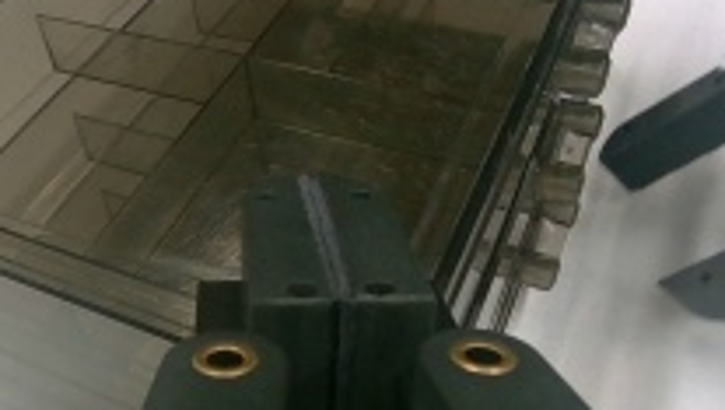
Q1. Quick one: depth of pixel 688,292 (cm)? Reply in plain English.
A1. Looking through the camera, pixel 688,292 is about 20.8 centimeters away.

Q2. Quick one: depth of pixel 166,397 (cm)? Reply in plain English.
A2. Looking through the camera, pixel 166,397 is about 6.7 centimeters away.

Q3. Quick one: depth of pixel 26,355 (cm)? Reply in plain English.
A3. Looking through the camera, pixel 26,355 is about 14.3 centimeters away.

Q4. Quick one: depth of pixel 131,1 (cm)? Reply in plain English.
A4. Looking through the camera, pixel 131,1 is about 23.3 centimeters away.

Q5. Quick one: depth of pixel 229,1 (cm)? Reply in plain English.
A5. Looking through the camera, pixel 229,1 is about 26.5 centimeters away.

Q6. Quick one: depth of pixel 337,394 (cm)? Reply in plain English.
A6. Looking through the camera, pixel 337,394 is about 8.6 centimeters away.

